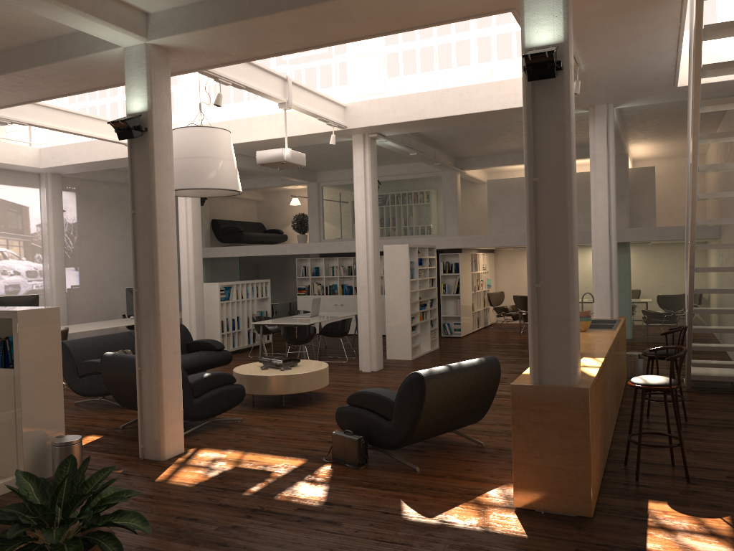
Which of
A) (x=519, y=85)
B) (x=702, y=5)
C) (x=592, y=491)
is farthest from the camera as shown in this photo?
(x=519, y=85)

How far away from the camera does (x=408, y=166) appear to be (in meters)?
19.7

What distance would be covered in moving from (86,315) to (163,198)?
12.6 m

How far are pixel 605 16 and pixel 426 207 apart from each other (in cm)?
1259

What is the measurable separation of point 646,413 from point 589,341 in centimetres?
170

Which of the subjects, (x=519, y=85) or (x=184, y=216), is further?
(x=184, y=216)

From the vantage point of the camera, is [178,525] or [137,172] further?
[137,172]

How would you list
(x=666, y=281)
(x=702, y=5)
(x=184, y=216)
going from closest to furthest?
1. (x=702, y=5)
2. (x=184, y=216)
3. (x=666, y=281)

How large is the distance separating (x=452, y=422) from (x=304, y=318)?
911 centimetres

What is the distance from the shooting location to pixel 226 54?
26.4 feet

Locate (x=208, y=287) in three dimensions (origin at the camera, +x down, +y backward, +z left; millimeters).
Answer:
(301, -16192, 4026)

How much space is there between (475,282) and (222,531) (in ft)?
51.0

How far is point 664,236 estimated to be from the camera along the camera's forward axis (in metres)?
16.0

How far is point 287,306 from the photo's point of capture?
86.4ft

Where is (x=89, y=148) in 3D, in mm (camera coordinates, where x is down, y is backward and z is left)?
(-3124, -15610, 6803)

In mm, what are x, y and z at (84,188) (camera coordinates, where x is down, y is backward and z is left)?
(-2566, -18727, 8331)

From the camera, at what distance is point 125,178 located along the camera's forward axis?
19740mm

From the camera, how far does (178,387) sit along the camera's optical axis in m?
7.90

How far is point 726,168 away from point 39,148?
15538mm

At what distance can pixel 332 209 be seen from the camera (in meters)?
21.1

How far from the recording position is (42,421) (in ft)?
23.4

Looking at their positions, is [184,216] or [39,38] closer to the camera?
[39,38]

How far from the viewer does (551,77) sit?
545 centimetres
